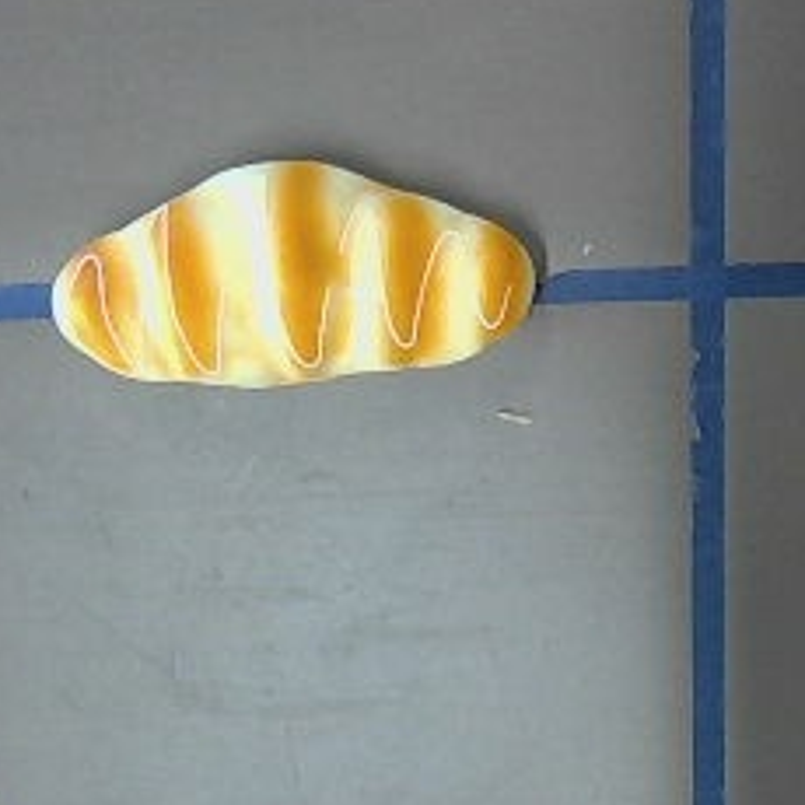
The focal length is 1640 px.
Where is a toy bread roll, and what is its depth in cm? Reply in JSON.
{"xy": [295, 278], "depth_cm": 45.1}
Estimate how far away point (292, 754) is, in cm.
51.6
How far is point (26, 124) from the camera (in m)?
0.472
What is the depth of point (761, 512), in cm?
49.2
